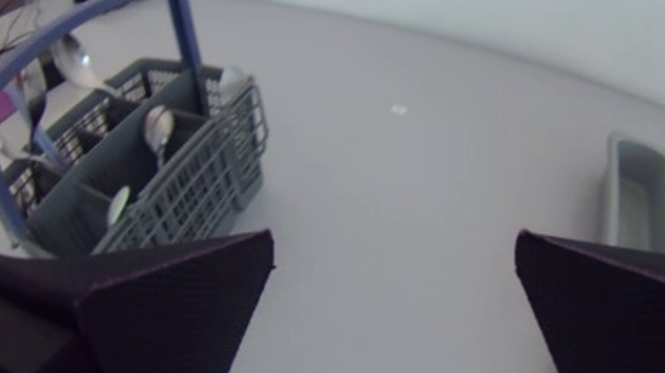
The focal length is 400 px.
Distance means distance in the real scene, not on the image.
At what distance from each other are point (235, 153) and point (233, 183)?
2.7 cm

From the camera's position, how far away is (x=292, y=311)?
0.994ft

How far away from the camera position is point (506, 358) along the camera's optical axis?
10.32 inches

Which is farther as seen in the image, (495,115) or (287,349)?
(495,115)

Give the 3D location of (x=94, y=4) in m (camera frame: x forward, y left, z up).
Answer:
(0.215, 0.170, 0.116)

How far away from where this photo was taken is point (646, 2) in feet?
1.457

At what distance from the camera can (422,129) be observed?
0.473 meters

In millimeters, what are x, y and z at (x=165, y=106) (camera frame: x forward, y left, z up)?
(317, 146, 64)

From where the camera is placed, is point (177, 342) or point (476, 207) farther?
point (476, 207)

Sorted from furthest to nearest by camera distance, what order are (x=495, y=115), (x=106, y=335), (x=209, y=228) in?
(x=495, y=115)
(x=209, y=228)
(x=106, y=335)

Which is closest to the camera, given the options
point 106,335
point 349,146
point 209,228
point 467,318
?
point 106,335

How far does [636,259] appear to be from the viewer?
61mm

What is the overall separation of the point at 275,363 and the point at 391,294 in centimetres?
10.9

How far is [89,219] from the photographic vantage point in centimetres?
26.2

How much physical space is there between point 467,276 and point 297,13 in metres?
0.647

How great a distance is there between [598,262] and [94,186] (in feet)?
1.001

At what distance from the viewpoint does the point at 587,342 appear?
6.9 cm

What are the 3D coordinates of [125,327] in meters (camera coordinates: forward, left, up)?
(0.048, 0.030, -0.020)

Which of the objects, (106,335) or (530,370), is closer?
(106,335)

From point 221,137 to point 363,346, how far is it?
7.56 inches

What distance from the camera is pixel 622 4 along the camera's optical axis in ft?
1.547

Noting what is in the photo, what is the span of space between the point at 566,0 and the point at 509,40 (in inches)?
5.23

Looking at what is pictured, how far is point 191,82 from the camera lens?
34.3 centimetres
